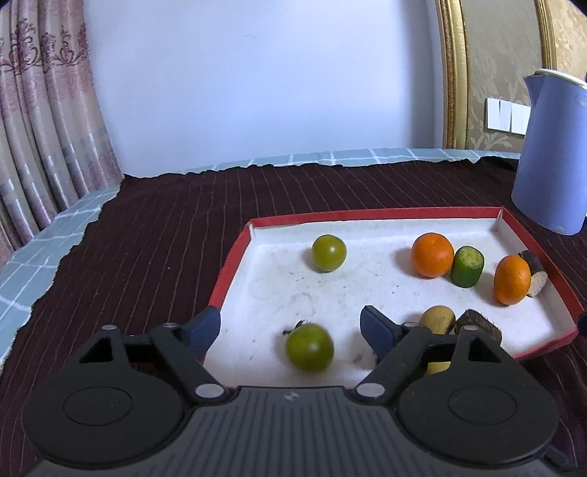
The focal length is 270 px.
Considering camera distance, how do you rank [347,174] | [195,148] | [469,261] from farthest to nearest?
[195,148]
[347,174]
[469,261]

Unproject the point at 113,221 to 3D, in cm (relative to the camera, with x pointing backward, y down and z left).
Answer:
(-43.3, -4.2, 33.1)

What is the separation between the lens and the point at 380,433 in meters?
0.04

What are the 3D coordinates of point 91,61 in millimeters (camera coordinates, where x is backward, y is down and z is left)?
(-685, -730, 796)

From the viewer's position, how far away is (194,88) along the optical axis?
74.7 centimetres

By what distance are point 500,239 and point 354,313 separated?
0.691ft

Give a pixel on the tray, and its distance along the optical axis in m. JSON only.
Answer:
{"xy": [235, 253], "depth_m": 0.257}

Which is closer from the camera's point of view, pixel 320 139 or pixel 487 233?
pixel 487 233

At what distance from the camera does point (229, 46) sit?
654 millimetres

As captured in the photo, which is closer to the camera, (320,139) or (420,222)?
(420,222)

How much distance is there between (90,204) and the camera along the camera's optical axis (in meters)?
0.56

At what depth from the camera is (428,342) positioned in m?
0.08

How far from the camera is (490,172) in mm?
413

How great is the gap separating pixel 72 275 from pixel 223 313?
0.935 ft

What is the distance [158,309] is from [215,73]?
0.76 m

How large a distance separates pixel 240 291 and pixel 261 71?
712 mm

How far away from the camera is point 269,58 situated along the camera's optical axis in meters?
0.67

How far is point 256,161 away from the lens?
584mm
